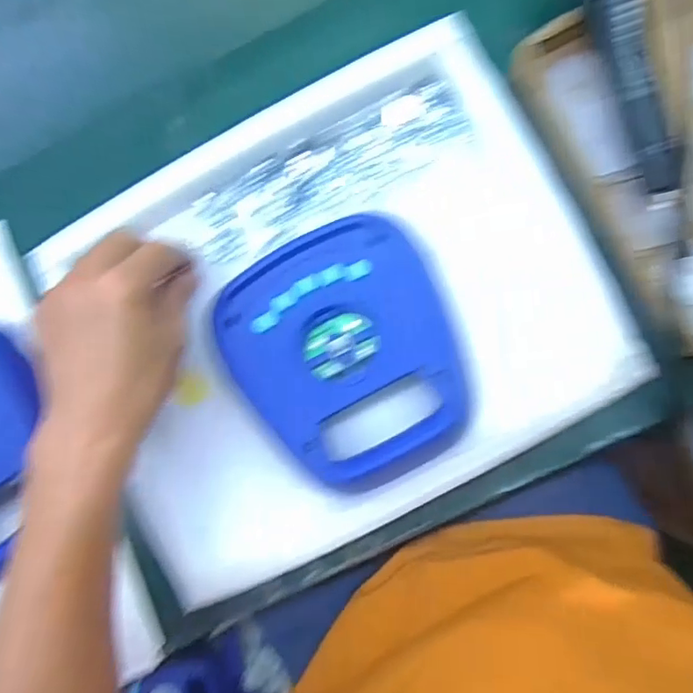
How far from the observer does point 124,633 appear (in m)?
0.42

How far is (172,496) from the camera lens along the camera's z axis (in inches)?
15.57

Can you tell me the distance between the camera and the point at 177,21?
0.56 m

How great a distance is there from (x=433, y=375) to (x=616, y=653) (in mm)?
227

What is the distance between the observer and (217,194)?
41.8cm

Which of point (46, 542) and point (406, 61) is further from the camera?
point (406, 61)

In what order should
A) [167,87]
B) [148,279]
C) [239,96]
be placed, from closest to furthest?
[148,279] < [239,96] < [167,87]

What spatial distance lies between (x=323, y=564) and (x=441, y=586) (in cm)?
14.5

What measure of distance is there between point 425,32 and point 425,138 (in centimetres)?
7.0

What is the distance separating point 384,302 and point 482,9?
287mm

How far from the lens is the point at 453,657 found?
433 millimetres

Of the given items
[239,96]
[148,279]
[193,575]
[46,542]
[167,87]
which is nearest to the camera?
[46,542]

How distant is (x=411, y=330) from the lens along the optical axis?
1.249 ft

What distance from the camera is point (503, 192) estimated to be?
0.41 meters

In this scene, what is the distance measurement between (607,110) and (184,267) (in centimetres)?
32.3

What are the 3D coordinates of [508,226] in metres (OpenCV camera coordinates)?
(0.117, -0.087, 0.405)

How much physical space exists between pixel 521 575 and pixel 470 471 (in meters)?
0.16

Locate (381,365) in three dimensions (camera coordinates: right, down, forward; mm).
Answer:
(24, 13, 385)

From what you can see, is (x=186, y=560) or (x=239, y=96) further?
(x=239, y=96)

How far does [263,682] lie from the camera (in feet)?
2.79

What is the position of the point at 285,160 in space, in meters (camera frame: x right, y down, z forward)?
(-0.045, -0.139, 0.418)

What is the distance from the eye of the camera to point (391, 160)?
0.41 meters

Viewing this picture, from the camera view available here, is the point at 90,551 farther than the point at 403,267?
No
